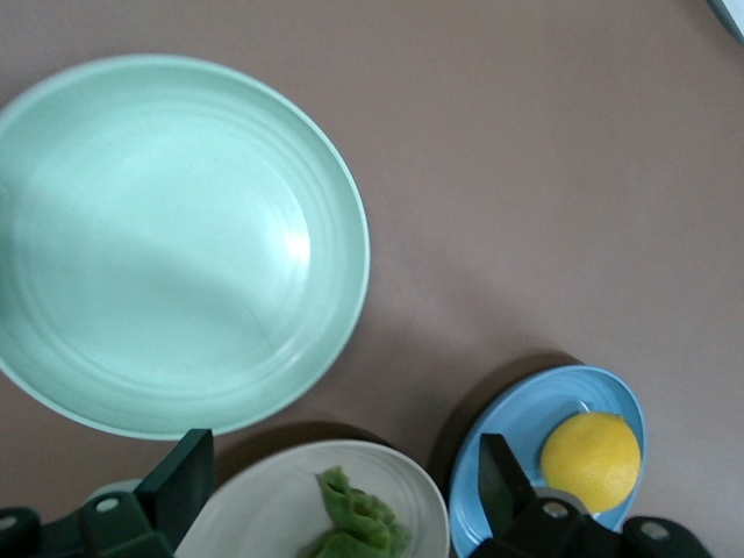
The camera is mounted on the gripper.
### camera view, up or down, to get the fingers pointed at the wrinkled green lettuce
down

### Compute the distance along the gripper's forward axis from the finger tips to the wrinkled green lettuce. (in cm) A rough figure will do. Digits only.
13

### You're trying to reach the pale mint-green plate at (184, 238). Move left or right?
left

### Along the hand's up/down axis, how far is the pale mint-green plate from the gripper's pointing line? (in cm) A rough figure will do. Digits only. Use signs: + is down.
-8

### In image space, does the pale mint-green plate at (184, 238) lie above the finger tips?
yes

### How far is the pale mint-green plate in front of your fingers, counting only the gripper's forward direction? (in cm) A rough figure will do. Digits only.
9

